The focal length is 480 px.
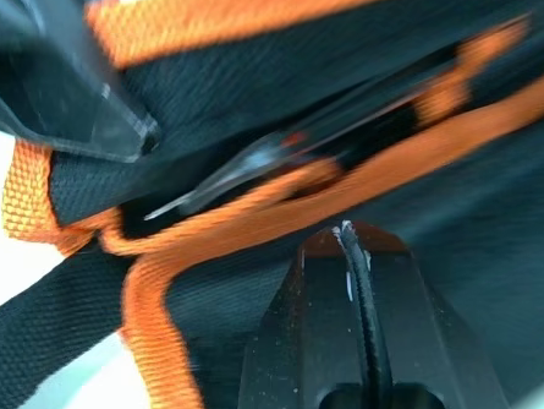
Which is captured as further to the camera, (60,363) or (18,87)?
(60,363)

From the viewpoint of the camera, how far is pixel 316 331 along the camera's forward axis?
63mm

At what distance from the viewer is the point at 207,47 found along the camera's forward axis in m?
0.075

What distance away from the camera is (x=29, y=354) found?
0.102m

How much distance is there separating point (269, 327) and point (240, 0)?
0.049 metres

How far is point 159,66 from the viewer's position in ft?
0.249

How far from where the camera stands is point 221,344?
0.325ft

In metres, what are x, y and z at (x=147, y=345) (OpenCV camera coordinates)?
(-0.026, 0.029, 0.101)

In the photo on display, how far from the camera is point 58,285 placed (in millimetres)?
106

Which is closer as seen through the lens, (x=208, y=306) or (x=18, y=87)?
(x=18, y=87)

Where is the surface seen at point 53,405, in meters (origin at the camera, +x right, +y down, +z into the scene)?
(-0.048, 0.044, 0.106)

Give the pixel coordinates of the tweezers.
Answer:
[212, 183]

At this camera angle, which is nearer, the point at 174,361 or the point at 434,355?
the point at 434,355

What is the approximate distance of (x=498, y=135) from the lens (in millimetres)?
123

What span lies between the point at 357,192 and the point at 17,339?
0.268ft

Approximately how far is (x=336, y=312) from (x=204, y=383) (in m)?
0.042

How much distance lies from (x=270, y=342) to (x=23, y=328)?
6.3 centimetres

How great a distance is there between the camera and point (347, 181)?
0.383 feet
